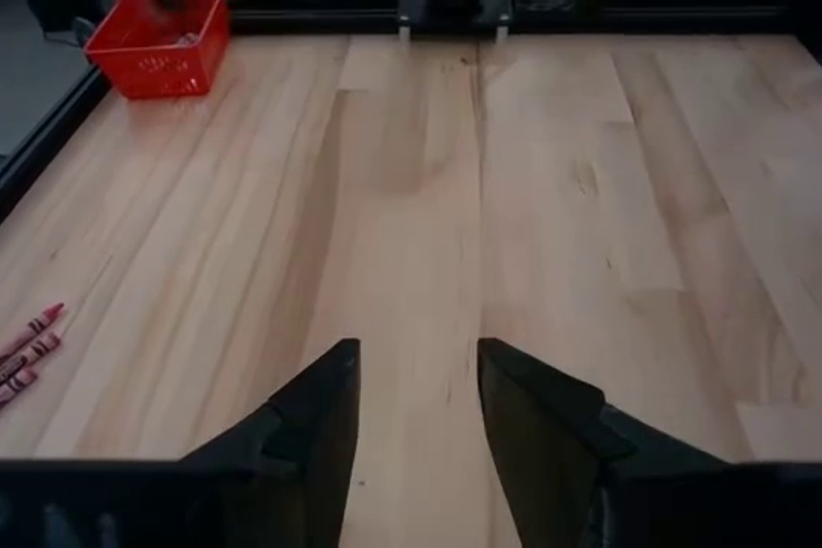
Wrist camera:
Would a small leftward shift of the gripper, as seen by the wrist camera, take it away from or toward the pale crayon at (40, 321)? toward
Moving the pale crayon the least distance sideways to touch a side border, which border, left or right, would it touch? left
